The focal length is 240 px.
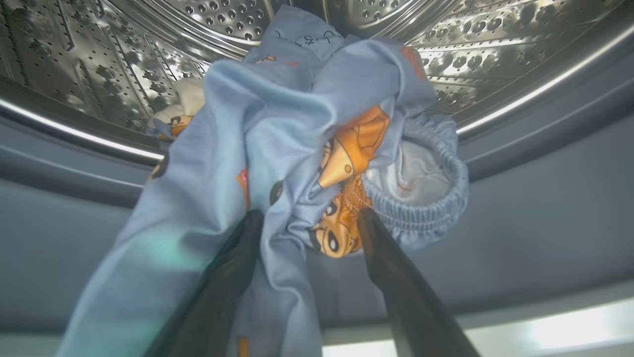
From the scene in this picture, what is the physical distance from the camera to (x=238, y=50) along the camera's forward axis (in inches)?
12.33

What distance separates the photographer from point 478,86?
24.3cm

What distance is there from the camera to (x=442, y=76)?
276 mm

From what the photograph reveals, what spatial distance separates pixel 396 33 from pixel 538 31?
16.0 centimetres

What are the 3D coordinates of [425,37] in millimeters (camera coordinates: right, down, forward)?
(139, -170, 304)

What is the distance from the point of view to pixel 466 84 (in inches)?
9.96

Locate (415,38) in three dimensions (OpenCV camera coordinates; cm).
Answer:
(13.0, -17.4, 31.3)

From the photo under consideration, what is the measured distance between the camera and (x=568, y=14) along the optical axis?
0.18 metres

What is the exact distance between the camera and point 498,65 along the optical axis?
233mm

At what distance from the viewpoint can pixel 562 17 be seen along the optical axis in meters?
0.19

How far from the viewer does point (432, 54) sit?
292 millimetres
